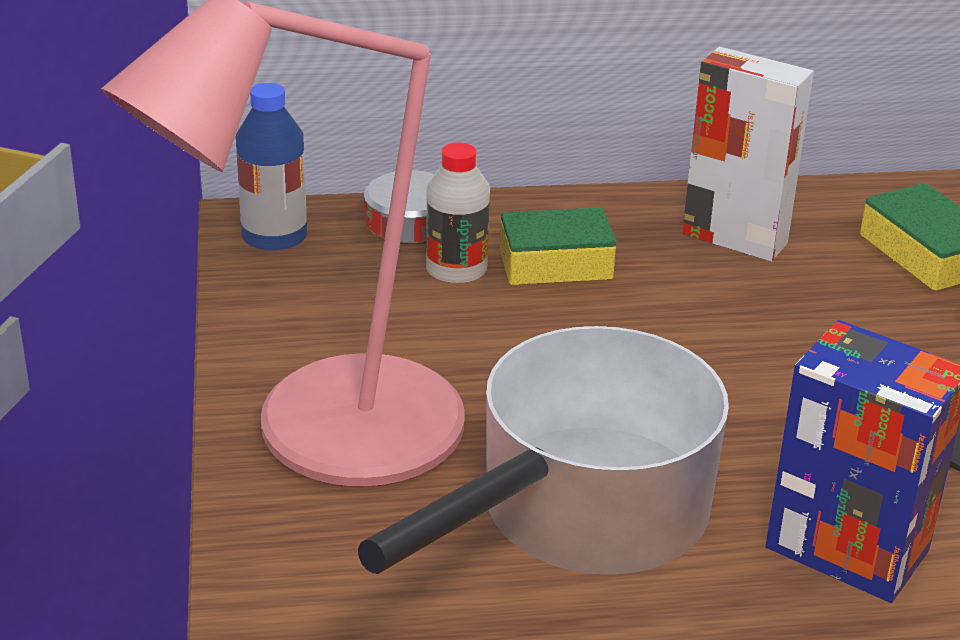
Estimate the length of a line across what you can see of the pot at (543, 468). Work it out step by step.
True size ≈ 17.3 cm
Opposite edges: (543, 561), (544, 333)
Size in pixels = √((544 - 543)² + (561 - 333)²) = 228 px
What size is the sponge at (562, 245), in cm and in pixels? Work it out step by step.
True size ≈ 10.1 cm
Opposite edges: (500, 249), (615, 243)
Size in pixels = √((615 - 500)² + (249 - 243)²) = 115 px
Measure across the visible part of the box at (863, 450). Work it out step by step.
True size ≈ 17.3 cm
Opposite edges: (833, 577), (890, 338)
Size in pixels = √((890 - 833)² + (577 - 338)²) = 246 px
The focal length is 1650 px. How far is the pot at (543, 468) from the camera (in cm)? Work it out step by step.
Depth = focal length × true size / size in pixels = 1650 × 17.3 / 228 = 125.2 cm
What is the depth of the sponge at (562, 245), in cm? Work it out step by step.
Depth = focal length × true size / size in pixels = 1650 × 10.1 / 115 = 144.9 cm
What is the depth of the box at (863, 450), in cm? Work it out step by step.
Depth = focal length × true size / size in pixels = 1650 × 17.3 / 246 = 116.0 cm
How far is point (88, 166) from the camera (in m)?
3.034
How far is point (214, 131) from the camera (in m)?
0.988
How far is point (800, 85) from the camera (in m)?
1.405
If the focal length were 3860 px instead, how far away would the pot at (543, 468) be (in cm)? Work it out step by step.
Depth = focal length × true size / size in pixels = 3860 × 17.3 / 228 = 292.9 cm
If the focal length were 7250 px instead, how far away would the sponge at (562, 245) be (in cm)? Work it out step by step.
Depth = focal length × true size / size in pixels = 7250 × 10.1 / 115 = 636.7 cm
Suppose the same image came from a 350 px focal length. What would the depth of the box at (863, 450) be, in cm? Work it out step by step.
Depth = focal length × true size / size in pixels = 350 × 17.3 / 246 = 24.6 cm
